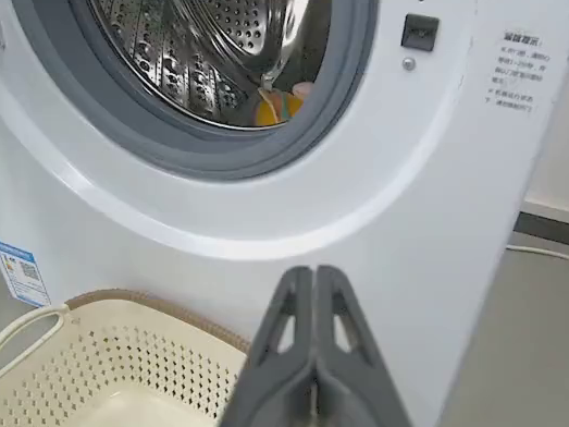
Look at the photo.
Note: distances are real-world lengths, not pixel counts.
Q: distance between the spot at (213, 10) and the spot at (464, 104)? No need to be exact. Answer in a sentence.

The spot at (464, 104) lies at a distance from the spot at (213, 10) of about 23 in.

How far from the camera would you say the spot at (524, 304) is? No need to be exact. Answer in a sentence.

The estimated depth of the spot at (524, 304) from the camera is 33 in.

Now determine: the spot at (213, 10) or the spot at (56, 94), which is farther from the camera? Answer in a sentence.

Given the spot at (213, 10) and the spot at (56, 94), the farther one from the lens is the spot at (213, 10).

Which one is closer up, the spot at (130, 369) or the spot at (328, 243)? Answer in a sentence.

Comparing the spot at (130, 369) with the spot at (328, 243), the nearer to the camera is the spot at (328, 243).

Estimate how far from the lens the spot at (190, 38) is. No need to be exact. Answer in a sentence.

In camera coordinates, the spot at (190, 38) has a depth of 33 in.

Give me the depth of the spot at (464, 104). No need to be exact. Answer in a sentence.

Relative to the camera, the spot at (464, 104) sits at a depth of 14 in.

Can you estimate how far the spot at (524, 304) is from the spot at (130, 369)? No need to be exact. Answer in a sentence.

The segment joining the spot at (130, 369) and the spot at (524, 304) has a length of 24 in.

